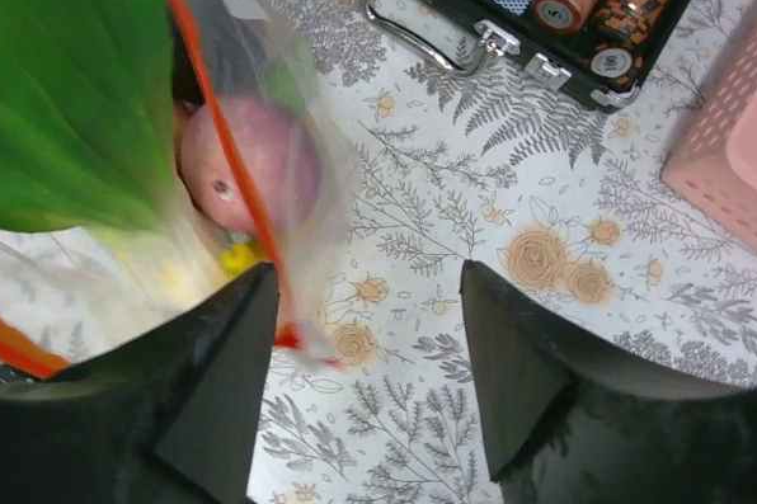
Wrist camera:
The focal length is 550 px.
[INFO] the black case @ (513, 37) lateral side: right
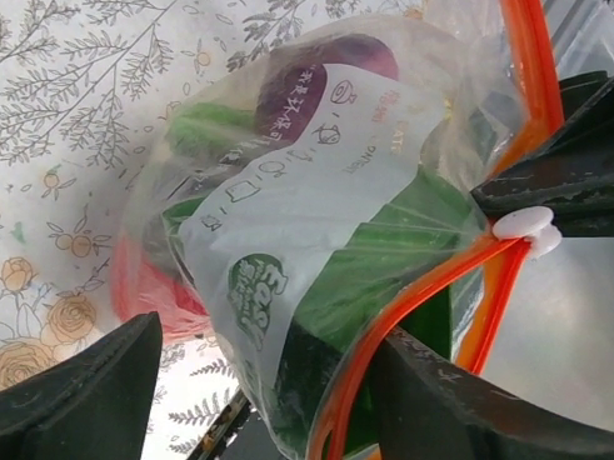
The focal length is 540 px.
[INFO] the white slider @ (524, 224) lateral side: right
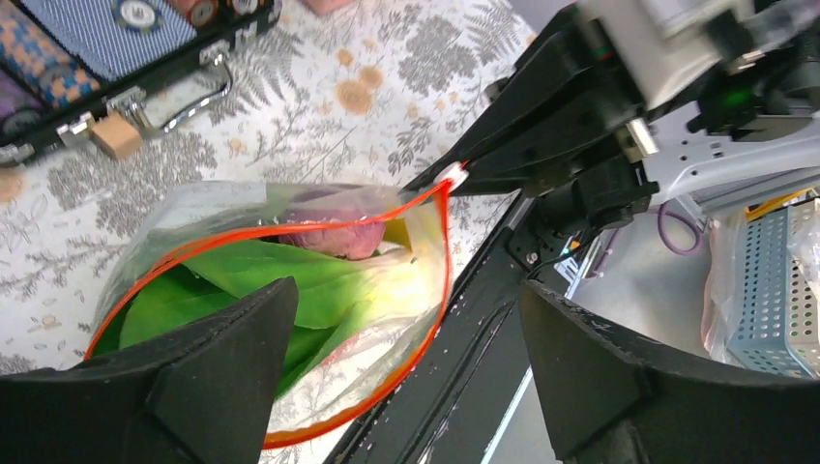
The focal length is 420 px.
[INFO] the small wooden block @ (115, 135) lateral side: left
